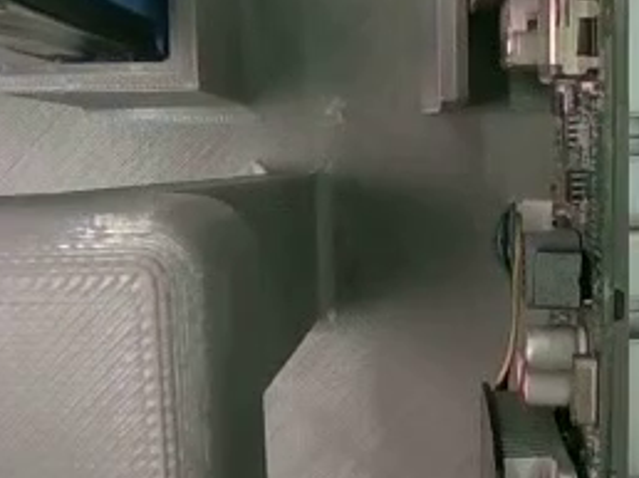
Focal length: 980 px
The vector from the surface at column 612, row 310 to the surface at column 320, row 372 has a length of 9.2 centimeters.
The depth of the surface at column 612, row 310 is 12.7 centimeters.
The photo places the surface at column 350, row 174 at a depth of 20.4 centimeters.
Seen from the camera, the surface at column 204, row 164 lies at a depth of 20.8 centimeters.
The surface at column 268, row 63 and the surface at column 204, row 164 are 2.5 centimeters apart.
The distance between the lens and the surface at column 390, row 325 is 20.6 centimeters.
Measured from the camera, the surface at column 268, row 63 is 20.4 centimeters away.
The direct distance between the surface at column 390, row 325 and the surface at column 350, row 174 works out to 3.3 centimeters.
